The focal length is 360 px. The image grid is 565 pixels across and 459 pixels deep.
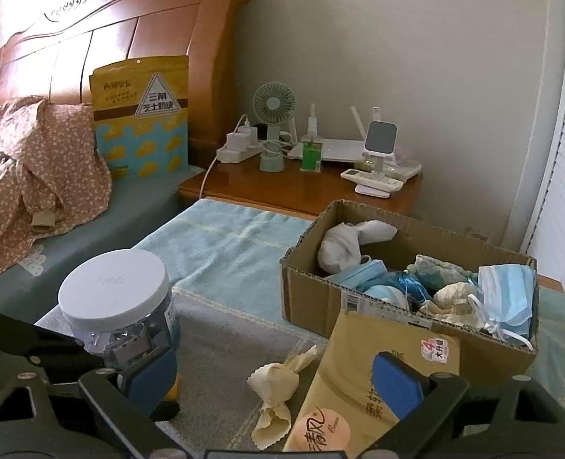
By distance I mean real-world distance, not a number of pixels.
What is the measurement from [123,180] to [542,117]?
3.493 ft

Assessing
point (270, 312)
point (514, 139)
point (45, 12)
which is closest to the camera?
point (270, 312)

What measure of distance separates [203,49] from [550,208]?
930 mm

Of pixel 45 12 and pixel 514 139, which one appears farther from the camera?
pixel 45 12

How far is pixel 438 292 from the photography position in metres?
0.302

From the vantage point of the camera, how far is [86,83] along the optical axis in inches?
43.22

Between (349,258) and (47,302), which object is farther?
(47,302)

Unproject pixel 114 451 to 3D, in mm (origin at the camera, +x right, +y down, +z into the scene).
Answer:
(-29, 38, 49)

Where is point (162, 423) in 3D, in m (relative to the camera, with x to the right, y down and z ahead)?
(-0.090, 0.143, 0.231)

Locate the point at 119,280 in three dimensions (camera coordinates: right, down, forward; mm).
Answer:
(-135, 40, 275)

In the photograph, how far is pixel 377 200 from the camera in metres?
0.725

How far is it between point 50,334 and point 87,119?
0.740 m

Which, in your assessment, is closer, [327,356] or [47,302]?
[327,356]

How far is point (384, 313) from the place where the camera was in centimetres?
26.3

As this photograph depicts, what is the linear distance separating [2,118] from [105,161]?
47.4cm

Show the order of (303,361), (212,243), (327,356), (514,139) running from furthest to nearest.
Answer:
(514,139)
(212,243)
(303,361)
(327,356)

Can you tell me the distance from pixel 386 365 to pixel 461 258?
0.902 feet

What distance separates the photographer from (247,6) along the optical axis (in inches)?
36.20

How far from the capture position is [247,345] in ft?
1.007

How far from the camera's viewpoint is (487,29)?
0.687 m

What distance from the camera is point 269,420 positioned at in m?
0.228

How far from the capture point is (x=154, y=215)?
763mm

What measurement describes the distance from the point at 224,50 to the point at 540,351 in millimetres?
925
